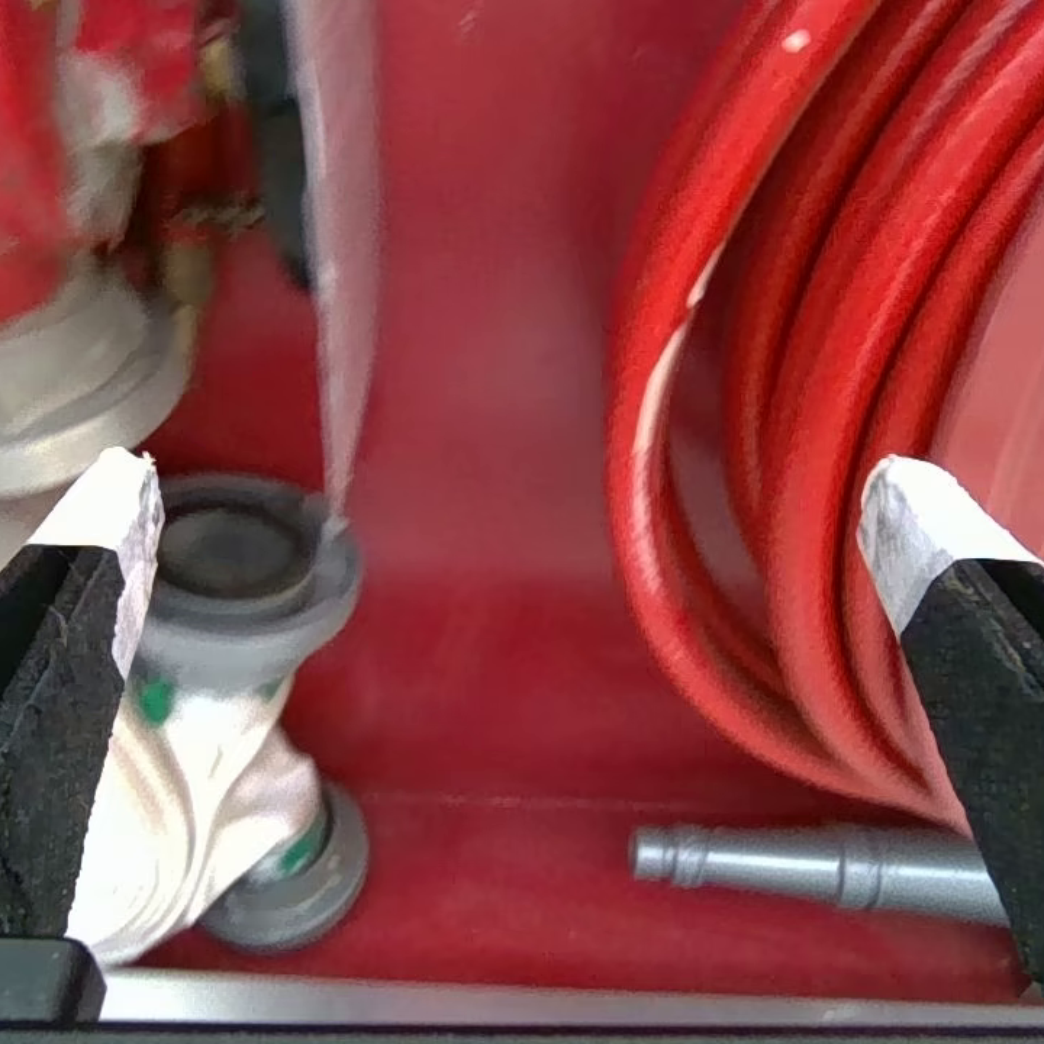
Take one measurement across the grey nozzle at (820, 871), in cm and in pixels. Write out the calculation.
True size: about 3.7 cm
Edge pixels: (817, 900), (826, 828)
Size in the image = sqrt((826 - 817)^2 + (900 - 828)^2) = 73 px
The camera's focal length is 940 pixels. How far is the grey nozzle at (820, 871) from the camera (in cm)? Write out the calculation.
Depth = focal length * true size / size in the image = 940 * 3.7 / 73 = 47.6 cm
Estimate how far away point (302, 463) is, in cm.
41.4
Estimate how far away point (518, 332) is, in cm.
37.5
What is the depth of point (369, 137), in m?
0.30
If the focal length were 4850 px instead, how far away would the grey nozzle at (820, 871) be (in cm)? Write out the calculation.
Depth = focal length * true size / size in the image = 4850 * 3.7 / 73 = 245.8 cm
